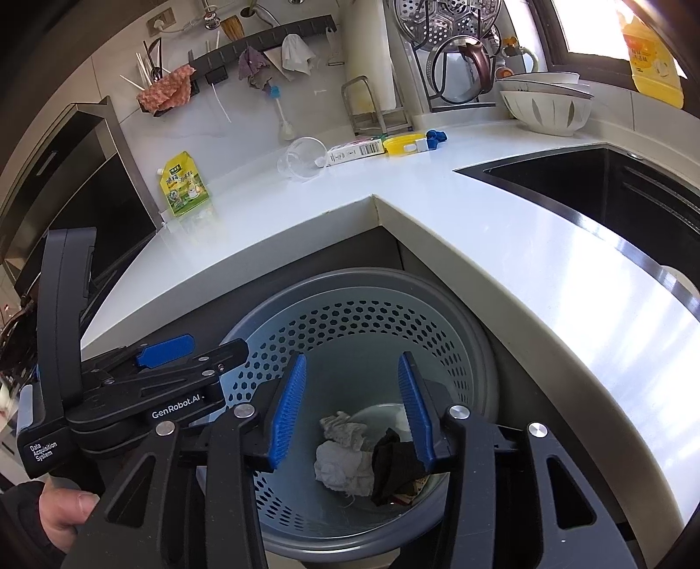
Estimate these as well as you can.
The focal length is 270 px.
What's the depth of the yellow lidded container seen at (400,145) in this frame in centimetres? The camera is 36.1 centimeters from the yellow lidded container seen at (400,145).
Please verify whether the lens is less than 70 centimeters from the white carton seen at (357,151). Return a boolean. True
How far into the scene is the blue-grey perforated trash basket seen at (464,333), counting from the camera in centimetres? Roughly 18.6 centimeters.
Need depth of the yellow-green pouch seen at (184,184) from the camera. Report lengths in centimetres. Estimated at 63.3 centimeters.
I want to know how far the dish rack seen at (461,107) is from the camera. Report lengths in centimetres. About 44.4 centimeters from the camera.
Find the depth of the black rag seen at (394,468). Report lengths in centimetres. Roughly 29.2 centimeters.
Which one is closer to the lens, the spot at (249,197) or the spot at (156,142), in this image? Should be the spot at (249,197).
